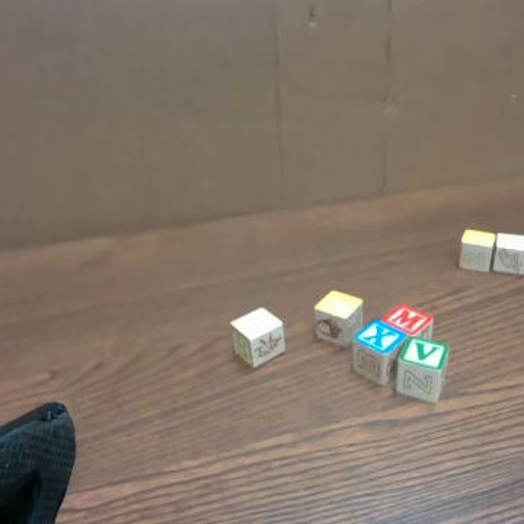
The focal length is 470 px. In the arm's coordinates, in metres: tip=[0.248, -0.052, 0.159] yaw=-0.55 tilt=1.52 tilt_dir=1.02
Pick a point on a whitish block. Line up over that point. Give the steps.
Whitish block: pixel (258, 326)
Spot straight below the gripper: below the picture
Offset right in the picture ≈ -0.045 m
Offset up in the picture ≈ 0.226 m
Picture right, in the arm's axes = (cos(yaw), sin(yaw)) = (cos(-0.55), sin(-0.55)) = (0.853, -0.523)
Picture up, in the arm's axes = (-sin(yaw), cos(yaw)) = (0.523, 0.853)
Move = offset right × picture right + offset up × picture up = -0.045 × (0.853, -0.523) + 0.226 × (0.523, 0.853) = (0.080, 0.216) m
Goal = tip + move = (0.248, -0.052) + (0.080, 0.216) = (0.328, 0.164) m
Distance to move = √(0.080² + 0.216²) = 0.230 m
Lined up before the move (within 0.02 m)? 0.230 ≥ 0.02, so no
